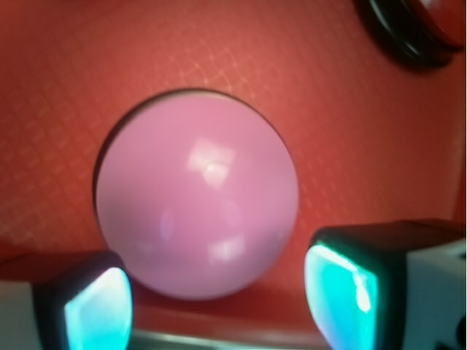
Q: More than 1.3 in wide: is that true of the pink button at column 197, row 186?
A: Yes.
